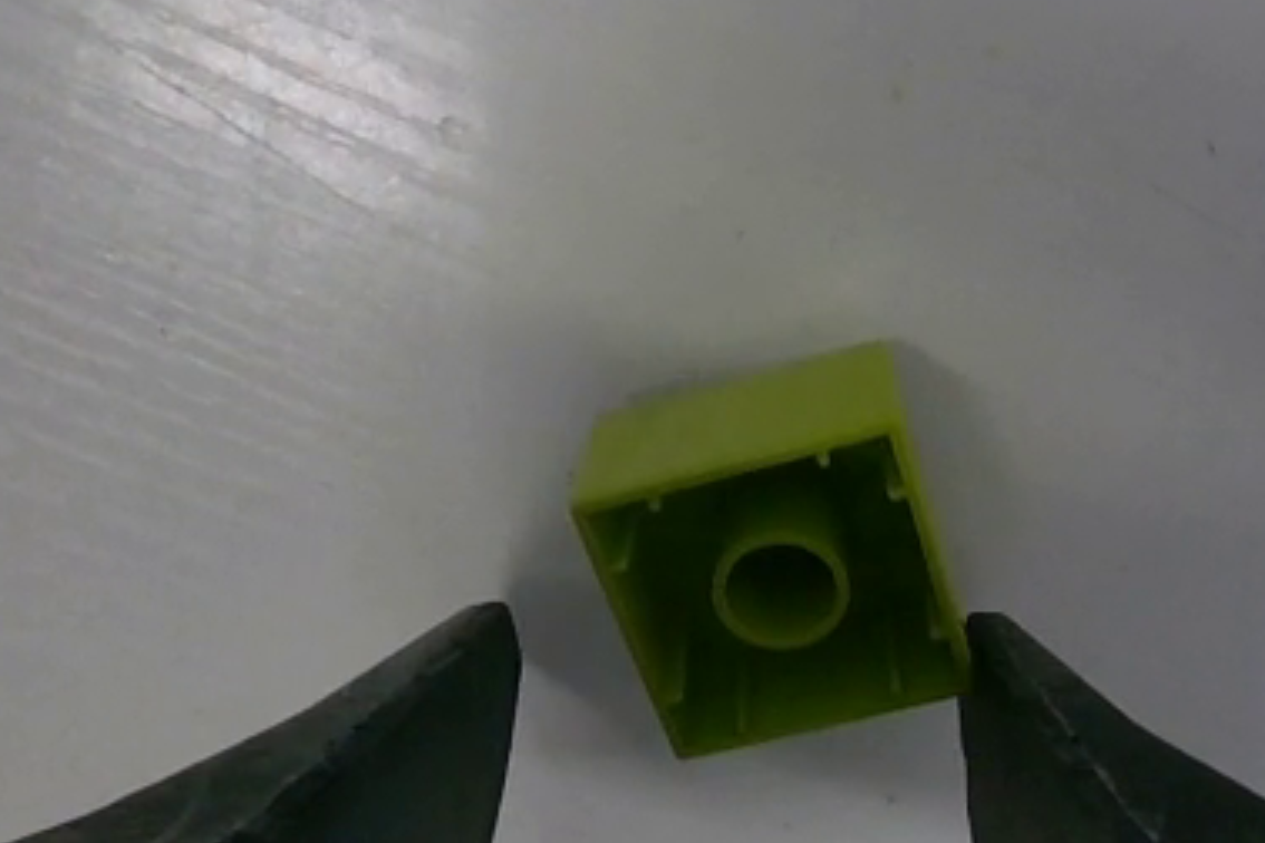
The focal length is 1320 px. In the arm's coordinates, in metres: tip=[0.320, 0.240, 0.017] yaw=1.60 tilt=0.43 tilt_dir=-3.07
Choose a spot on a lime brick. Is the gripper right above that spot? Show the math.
Lime brick: at (774, 556)
Where the gripper would land: (732, 638)
Gap right in the image ~ 0.005 m
Gap up in the image ~ 0.016 m
Image right, in the arm's axes = (cos(yaw), sin(yaw)) = (cos(1.60), sin(1.60)) = (-0.029, 1.000)
Image up, in the arm's axes = (-sin(yaw), cos(yaw)) = (-1.000, -0.029)
Move = gap right * image right + gap up * image up = 0.005 * (-0.029, 1.000) + 0.016 * (-1.000, -0.029) = (-0.016, 0.005) m
Goal = tip + move = (0.320, 0.240) + (-0.016, 0.005) = (0.304, 0.245) m
Length of the move = sqrt((-0.016)**2 + 0.005**2) = 0.017 m
Lined up (within 0.02 m)? 0.017 < 0.02, so yes
